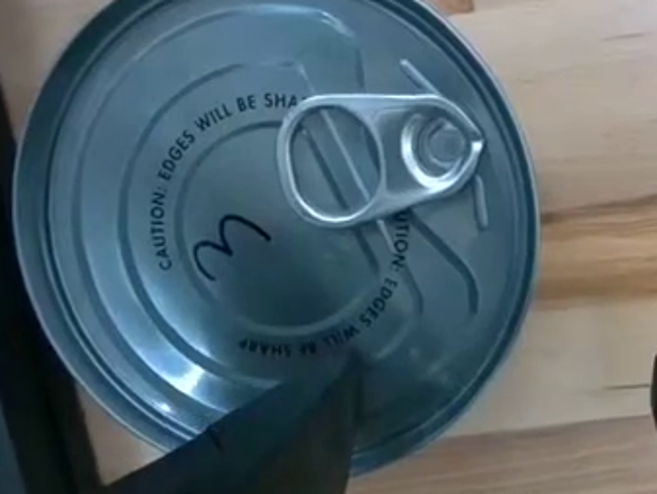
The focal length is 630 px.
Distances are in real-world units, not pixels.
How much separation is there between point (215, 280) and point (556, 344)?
0.068 m

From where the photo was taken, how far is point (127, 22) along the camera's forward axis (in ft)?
0.378

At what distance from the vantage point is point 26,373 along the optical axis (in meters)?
0.140

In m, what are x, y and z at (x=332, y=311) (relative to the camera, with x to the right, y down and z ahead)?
(0.001, 0.012, 0.115)

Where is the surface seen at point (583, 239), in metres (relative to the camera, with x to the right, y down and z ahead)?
(0.050, -0.002, 0.118)

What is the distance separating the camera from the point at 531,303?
0.111 m

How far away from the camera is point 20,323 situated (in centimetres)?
13.9

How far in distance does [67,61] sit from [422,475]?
105 millimetres

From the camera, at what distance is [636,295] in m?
0.117

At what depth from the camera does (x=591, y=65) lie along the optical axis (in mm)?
113

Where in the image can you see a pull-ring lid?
(275,231)

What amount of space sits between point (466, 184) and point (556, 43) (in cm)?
3.3

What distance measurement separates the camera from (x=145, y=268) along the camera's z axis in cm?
12.3

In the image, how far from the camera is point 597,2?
0.364ft

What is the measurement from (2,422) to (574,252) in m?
0.118
